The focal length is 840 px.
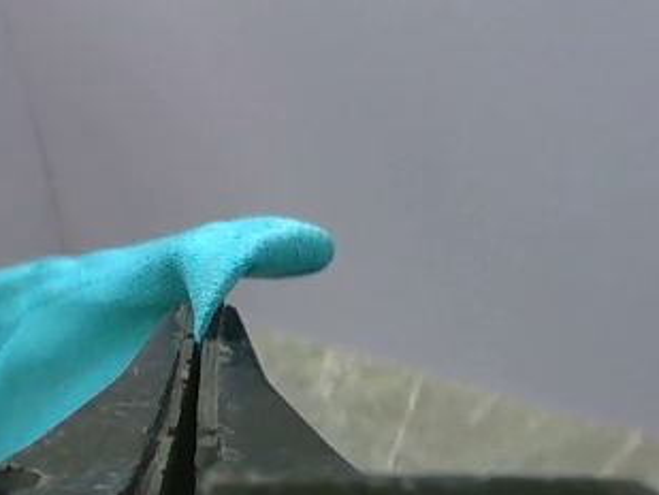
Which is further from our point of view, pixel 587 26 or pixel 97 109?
pixel 97 109

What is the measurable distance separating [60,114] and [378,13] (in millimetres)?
512

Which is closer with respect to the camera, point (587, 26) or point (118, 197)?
point (587, 26)

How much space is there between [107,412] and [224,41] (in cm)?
88.0

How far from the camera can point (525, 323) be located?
93.4cm

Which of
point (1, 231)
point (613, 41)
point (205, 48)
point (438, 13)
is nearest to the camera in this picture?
point (613, 41)

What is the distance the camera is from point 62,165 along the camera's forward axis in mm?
1173

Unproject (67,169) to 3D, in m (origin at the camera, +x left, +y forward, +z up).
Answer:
(0.378, 1.176, 0.112)

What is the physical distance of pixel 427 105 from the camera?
0.855m

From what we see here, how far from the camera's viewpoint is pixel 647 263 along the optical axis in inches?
32.85

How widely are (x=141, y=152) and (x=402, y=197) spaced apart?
366mm

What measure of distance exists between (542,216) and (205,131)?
40.6 cm

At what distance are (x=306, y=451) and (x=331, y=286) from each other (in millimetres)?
958

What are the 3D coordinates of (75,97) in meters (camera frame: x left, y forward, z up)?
(0.340, 1.090, 0.202)

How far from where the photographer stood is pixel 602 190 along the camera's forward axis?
2.680ft

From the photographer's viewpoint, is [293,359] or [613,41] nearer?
[613,41]

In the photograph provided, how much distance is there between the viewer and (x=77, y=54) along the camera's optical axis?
3.439ft

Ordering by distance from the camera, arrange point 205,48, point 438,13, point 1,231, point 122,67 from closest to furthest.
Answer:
point 438,13 < point 205,48 < point 122,67 < point 1,231

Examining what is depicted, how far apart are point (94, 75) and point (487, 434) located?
64.5 cm

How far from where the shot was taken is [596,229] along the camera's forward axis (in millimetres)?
841

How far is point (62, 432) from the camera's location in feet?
0.287

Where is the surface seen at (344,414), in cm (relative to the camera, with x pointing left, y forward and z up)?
(-1.5, 98.0, -19.2)

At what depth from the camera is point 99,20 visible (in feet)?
3.295
